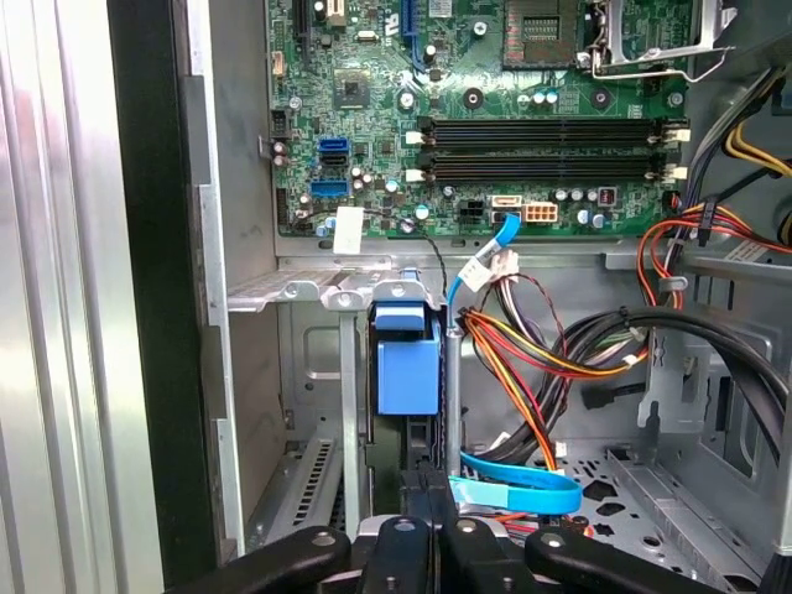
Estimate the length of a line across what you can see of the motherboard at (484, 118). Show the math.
Physical size ≈ 23.9 cm
Opposite edges: (271, 118), (684, 118)
Apparent size = 684 − 271 = 413 px
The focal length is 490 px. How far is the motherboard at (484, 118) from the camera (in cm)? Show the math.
Depth = focal length × physical size ÷ apparent size = 490 × 23.9 ÷ 413 = 28.4 cm
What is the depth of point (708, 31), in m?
0.257
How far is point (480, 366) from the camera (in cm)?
32.8
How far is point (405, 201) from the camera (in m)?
0.295
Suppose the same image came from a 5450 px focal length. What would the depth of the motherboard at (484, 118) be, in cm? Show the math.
Depth = focal length × physical size ÷ apparent size = 5450 × 23.9 ÷ 413 = 315.4 cm
